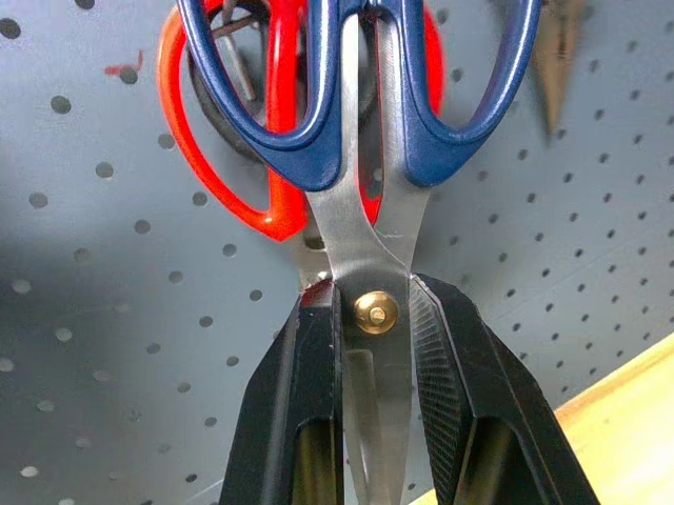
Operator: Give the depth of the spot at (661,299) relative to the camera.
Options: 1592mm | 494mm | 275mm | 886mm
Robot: 275mm
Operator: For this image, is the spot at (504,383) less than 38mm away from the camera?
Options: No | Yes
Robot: No
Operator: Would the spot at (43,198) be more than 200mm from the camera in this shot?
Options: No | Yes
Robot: No
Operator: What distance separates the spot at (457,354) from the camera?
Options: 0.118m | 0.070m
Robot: 0.070m
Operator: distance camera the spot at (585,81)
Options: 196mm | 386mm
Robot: 196mm
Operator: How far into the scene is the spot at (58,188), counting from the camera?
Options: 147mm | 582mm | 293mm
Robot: 147mm
